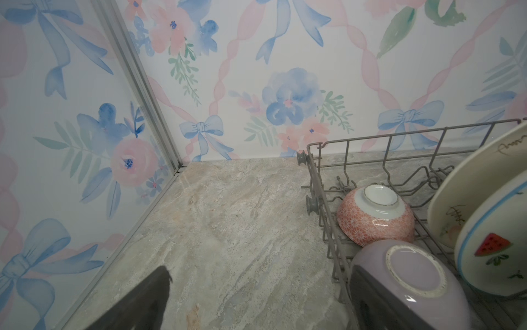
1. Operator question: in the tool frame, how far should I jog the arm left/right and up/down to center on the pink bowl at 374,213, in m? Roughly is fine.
0.18 to the right and 0.09 down
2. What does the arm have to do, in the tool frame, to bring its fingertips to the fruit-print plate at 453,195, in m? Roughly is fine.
0.23 to the right, 0.04 down and 0.12 forward
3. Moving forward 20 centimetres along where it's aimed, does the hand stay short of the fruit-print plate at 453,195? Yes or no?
No
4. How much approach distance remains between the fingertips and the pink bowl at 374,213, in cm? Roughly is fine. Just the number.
16
